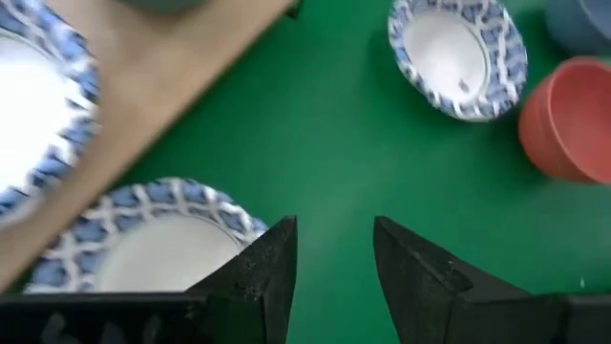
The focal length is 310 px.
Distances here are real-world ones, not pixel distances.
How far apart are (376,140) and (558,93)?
10.12 inches

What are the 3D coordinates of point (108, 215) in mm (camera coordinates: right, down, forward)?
(-157, 31, 242)

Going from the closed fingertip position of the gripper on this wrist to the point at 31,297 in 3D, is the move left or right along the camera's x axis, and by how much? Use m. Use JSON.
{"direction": "left", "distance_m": 0.042}

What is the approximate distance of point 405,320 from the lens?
0.08 metres

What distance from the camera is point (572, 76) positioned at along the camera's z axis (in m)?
0.38

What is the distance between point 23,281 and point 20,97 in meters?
0.13

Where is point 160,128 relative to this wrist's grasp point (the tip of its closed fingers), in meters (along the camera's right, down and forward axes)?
(-0.132, -0.058, 0.146)

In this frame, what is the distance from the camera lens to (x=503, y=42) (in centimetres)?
39.0

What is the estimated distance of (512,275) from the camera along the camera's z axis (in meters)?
0.36

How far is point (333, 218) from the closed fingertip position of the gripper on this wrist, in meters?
0.21

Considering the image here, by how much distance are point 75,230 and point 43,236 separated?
0.062 feet

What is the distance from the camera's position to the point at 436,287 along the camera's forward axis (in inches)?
2.51

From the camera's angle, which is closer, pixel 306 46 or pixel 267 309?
pixel 267 309

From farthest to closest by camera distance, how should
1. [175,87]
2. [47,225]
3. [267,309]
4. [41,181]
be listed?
[175,87] > [47,225] > [41,181] > [267,309]

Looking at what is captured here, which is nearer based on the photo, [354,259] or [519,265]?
[354,259]

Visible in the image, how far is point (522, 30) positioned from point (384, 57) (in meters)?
0.25

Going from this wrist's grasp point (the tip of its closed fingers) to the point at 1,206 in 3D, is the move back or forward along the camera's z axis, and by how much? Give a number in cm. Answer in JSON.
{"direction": "forward", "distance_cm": 6.4}

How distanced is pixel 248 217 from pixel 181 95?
119 millimetres

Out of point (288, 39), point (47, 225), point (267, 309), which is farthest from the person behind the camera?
point (288, 39)

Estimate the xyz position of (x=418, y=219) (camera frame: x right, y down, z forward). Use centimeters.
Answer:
(12.4, 4.9, 34.6)

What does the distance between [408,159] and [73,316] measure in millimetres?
355

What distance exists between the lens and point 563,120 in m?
0.41

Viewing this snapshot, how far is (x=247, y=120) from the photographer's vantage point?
32.1cm

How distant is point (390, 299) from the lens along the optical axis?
0.09 meters

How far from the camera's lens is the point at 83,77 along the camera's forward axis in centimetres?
20.0

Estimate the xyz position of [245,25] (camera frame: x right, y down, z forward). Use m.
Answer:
(-0.059, -0.142, 0.291)
